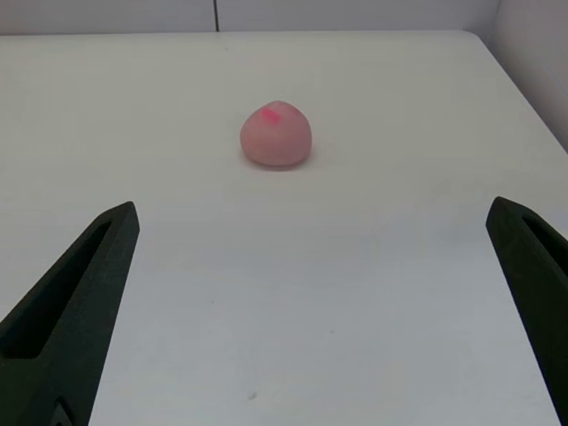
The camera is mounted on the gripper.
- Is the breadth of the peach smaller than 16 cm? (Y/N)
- Y
